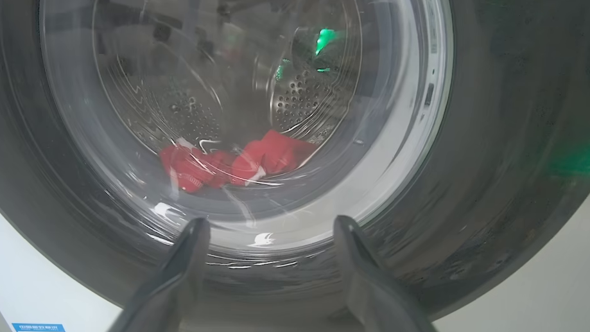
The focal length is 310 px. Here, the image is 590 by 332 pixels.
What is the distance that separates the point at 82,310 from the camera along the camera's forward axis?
37.1cm

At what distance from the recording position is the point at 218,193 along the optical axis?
362mm

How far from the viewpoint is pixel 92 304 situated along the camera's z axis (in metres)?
0.37

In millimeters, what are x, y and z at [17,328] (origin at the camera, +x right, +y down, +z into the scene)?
(-383, 222, 370)

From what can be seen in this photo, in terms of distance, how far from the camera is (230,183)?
0.37m

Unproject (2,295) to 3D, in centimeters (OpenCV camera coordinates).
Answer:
(-36.9, 16.2, 34.2)

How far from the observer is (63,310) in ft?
1.20

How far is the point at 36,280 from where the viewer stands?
0.34 metres

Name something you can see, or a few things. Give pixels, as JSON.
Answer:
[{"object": "steel drum", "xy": [309, 90]}, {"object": "clothes", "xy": [235, 163]}]

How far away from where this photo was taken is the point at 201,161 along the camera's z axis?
369 millimetres

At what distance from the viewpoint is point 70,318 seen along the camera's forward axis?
37.6 centimetres
